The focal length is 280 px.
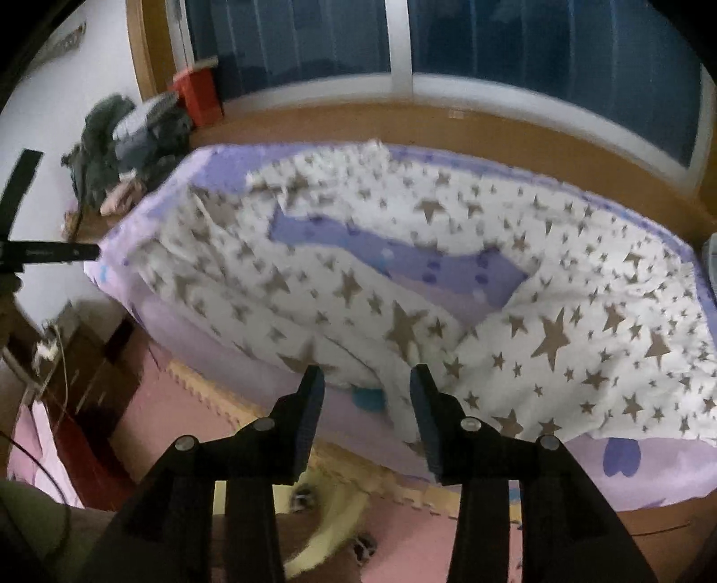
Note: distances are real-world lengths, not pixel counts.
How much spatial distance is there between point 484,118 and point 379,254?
306 millimetres

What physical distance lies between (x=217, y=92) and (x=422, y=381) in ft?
3.025

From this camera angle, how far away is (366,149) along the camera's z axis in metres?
0.390

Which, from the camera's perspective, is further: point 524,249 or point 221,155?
point 221,155

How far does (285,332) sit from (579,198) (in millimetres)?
382

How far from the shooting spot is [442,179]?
31.1 cm

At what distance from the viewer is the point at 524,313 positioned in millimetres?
156

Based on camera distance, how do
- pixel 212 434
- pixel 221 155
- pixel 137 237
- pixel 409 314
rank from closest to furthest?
pixel 409 314 → pixel 137 237 → pixel 221 155 → pixel 212 434

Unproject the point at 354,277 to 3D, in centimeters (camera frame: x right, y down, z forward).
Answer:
(-0.7, -1.9, 21.6)

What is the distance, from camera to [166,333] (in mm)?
212

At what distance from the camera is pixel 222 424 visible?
2.976 ft

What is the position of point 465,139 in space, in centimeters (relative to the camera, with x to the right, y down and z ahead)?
(16.1, -25.7, 36.1)

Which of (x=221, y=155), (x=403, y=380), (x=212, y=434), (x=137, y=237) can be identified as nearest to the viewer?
(x=403, y=380)

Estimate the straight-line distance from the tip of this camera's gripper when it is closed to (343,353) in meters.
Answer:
0.035

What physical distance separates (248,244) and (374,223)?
13.2cm

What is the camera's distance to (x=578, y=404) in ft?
0.418

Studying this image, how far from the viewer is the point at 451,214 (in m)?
0.263

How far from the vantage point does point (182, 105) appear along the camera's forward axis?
502 millimetres

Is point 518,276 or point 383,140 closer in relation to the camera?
point 518,276

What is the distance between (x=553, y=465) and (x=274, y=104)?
0.793m

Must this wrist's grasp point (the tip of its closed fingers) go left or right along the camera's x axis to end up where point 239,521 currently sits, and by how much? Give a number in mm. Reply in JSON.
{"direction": "left", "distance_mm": 30}

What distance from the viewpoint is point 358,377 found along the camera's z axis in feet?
0.510

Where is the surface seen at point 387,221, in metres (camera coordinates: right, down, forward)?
(0.024, -0.081, 0.269)

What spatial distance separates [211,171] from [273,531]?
0.620 meters

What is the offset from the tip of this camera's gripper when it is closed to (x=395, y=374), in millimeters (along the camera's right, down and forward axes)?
(17, 3, 17)

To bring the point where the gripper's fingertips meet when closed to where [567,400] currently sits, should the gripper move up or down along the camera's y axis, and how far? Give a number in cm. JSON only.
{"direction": "down", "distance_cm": 2.6}

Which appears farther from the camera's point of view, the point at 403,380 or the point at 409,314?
the point at 409,314
